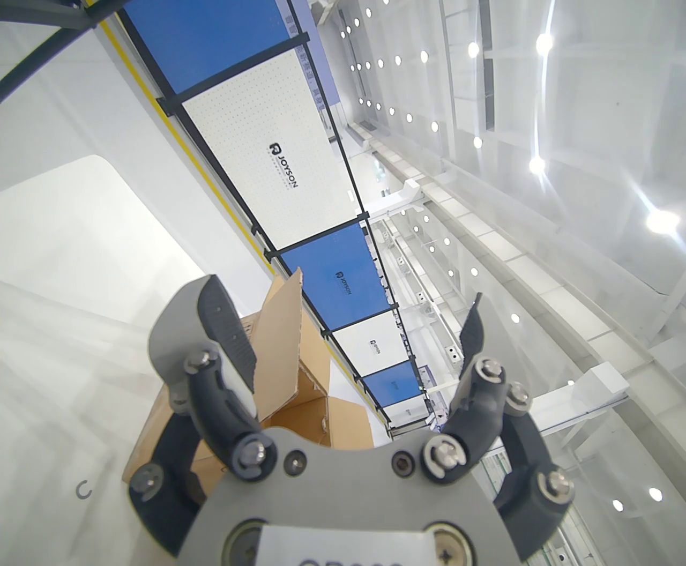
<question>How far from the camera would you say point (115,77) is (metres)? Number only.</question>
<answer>1.43</answer>
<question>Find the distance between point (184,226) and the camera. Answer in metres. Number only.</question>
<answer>1.68</answer>
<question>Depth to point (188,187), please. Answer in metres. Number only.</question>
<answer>1.87</answer>
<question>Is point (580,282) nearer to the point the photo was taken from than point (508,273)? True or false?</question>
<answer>True</answer>
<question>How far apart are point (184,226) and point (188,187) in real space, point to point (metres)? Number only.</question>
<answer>0.40</answer>
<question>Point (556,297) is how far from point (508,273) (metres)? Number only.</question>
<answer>1.19</answer>
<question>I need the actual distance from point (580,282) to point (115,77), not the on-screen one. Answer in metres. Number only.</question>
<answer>6.61</answer>
